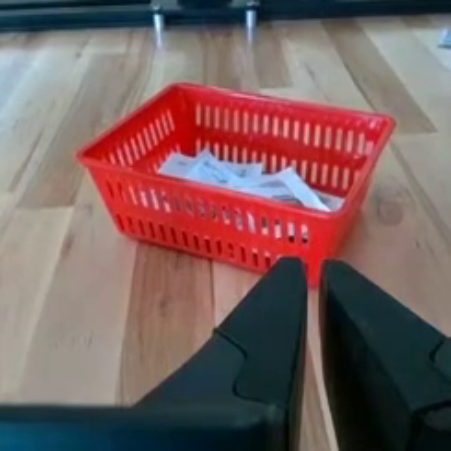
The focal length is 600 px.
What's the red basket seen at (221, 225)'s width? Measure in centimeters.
15.4 centimeters or so.
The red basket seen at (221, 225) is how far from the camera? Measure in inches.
12.0 inches.
